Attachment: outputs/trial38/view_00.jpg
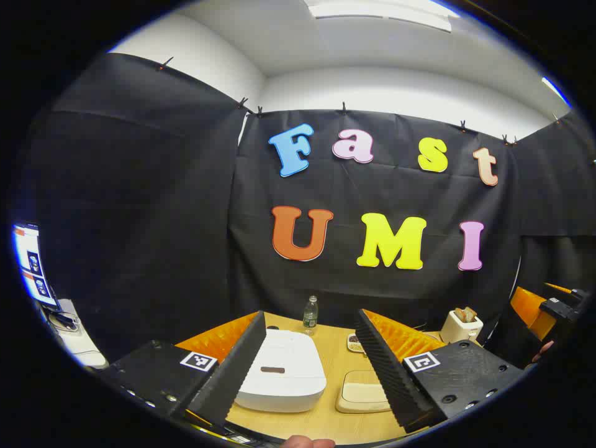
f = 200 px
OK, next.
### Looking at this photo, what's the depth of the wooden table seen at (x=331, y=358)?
593 millimetres

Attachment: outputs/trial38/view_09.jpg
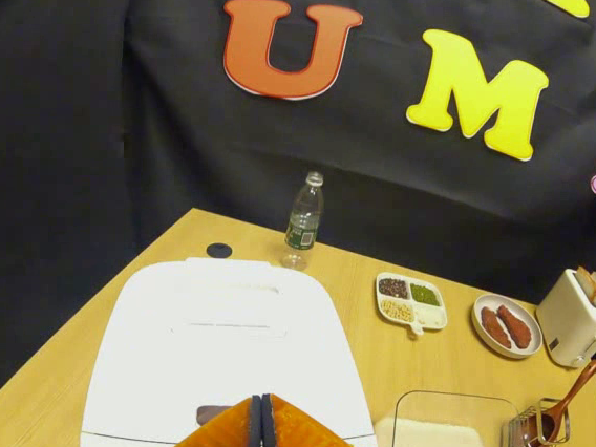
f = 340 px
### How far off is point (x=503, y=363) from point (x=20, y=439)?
845 millimetres

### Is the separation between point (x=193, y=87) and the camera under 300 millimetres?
no

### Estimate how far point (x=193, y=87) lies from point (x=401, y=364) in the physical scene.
848 millimetres

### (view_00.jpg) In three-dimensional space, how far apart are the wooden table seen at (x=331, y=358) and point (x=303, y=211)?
836 millimetres

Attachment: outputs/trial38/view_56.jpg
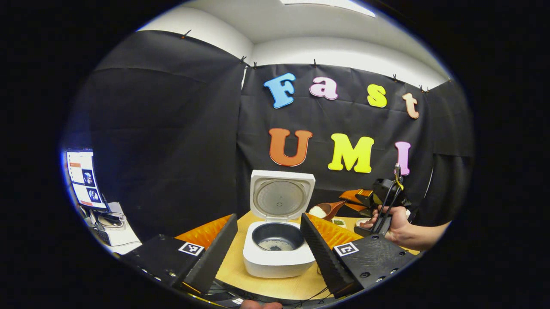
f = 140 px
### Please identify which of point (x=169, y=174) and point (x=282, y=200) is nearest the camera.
point (x=282, y=200)

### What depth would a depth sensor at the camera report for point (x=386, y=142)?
821 millimetres

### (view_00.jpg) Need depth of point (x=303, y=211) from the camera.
1090 millimetres

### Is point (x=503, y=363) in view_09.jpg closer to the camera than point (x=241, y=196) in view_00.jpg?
yes

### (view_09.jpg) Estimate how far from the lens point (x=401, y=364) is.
515 millimetres

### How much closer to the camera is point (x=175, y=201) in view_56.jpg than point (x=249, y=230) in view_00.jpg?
459 millimetres

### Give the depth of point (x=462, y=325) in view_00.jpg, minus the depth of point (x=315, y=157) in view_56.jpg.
-503 millimetres

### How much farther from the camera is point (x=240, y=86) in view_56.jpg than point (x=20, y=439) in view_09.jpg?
853 millimetres

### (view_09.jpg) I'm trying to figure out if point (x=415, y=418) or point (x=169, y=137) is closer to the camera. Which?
point (x=415, y=418)

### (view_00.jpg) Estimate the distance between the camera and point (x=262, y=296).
1062 millimetres

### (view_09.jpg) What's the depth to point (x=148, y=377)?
226 millimetres

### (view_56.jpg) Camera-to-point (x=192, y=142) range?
781 millimetres

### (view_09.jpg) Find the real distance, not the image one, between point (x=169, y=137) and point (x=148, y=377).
771 millimetres

